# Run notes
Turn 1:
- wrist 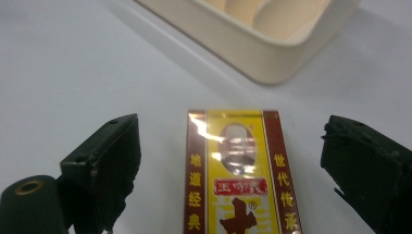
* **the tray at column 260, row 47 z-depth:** 6.3 in.
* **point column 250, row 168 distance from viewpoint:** 5.1 in.
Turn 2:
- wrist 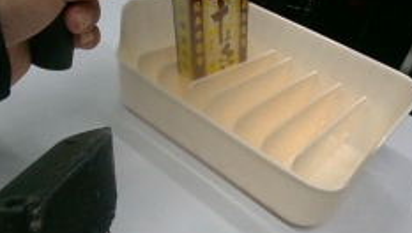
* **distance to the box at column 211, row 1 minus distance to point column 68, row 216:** 8.4 in.
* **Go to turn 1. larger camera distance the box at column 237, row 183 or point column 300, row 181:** Point column 300, row 181.
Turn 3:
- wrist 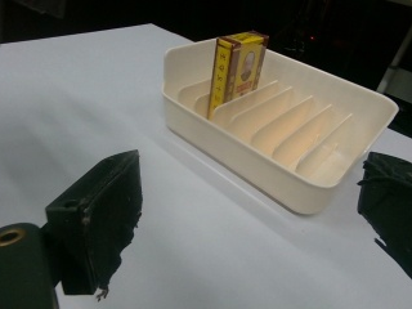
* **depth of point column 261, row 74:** 14.7 in.
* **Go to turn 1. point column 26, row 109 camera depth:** 7.0 in.
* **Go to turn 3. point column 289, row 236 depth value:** 9.8 in.
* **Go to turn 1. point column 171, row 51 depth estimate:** 8.6 in.
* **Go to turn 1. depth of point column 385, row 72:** 8.2 in.
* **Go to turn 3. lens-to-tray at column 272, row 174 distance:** 10.2 in.
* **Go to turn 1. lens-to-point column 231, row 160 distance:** 5.2 in.
